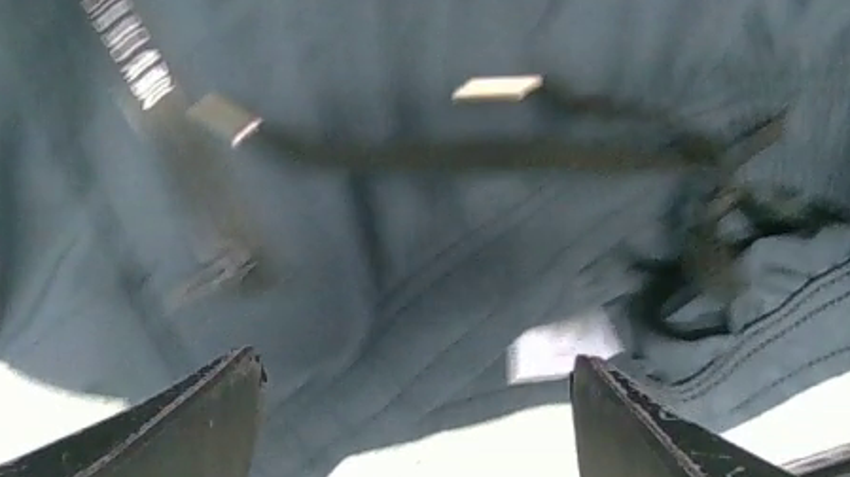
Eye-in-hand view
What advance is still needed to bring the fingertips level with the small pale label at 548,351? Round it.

0.07 m

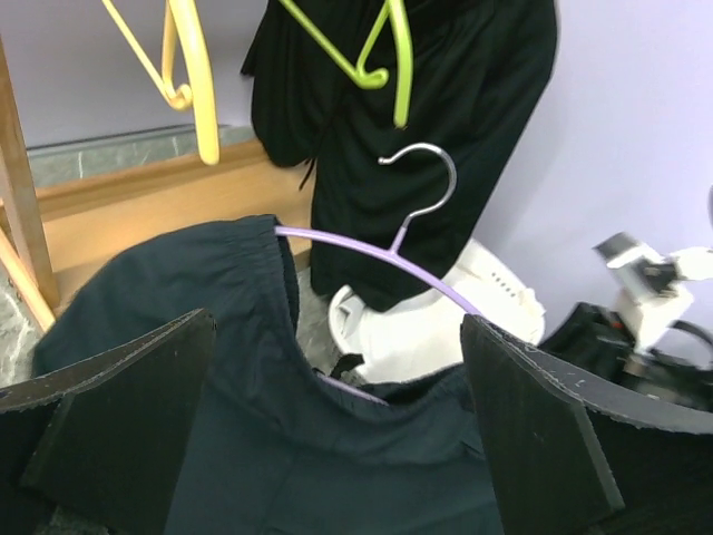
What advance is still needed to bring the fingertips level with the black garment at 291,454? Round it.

0.03 m

